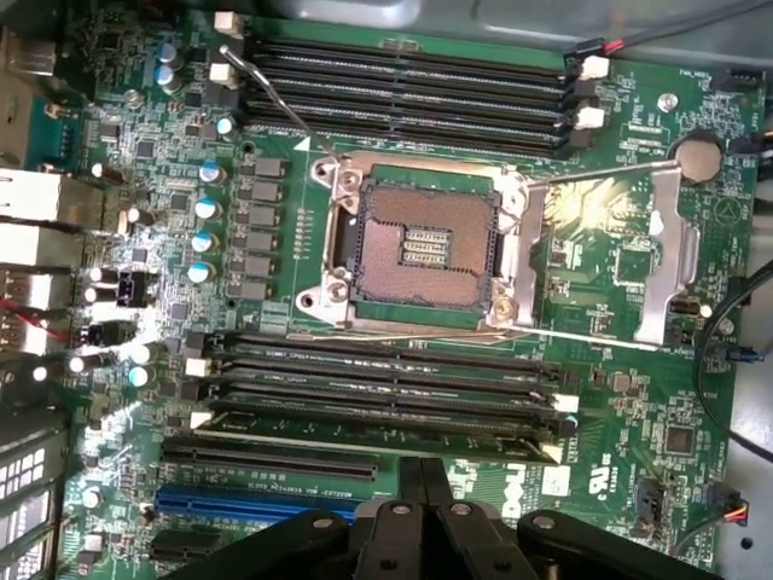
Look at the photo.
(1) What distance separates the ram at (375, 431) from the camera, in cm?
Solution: About 19.1 centimeters.
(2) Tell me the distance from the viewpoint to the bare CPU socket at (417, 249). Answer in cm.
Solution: About 20.7 centimeters.
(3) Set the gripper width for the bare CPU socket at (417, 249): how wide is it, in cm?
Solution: About 5.8 centimeters.
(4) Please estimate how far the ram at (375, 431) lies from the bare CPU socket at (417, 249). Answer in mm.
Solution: About 79 millimeters.
